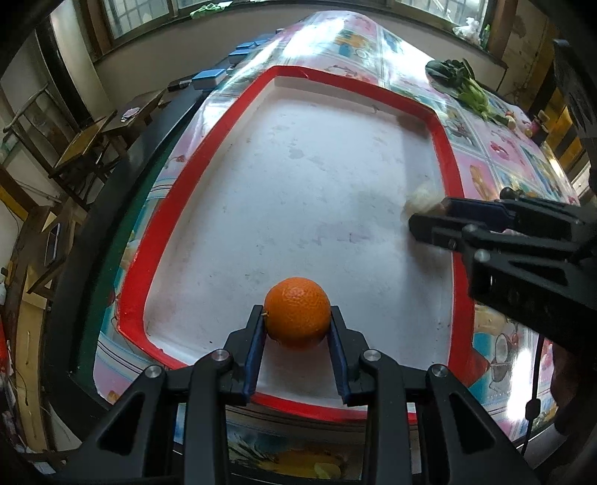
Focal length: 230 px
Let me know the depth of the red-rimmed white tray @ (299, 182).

17.3 cm, roughly.

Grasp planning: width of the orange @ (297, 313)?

It's about 3.0 cm across.

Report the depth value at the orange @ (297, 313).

Maybe 9.8 cm.

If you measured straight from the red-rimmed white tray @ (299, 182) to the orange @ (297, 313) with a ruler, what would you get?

Approximately 11.0 cm.

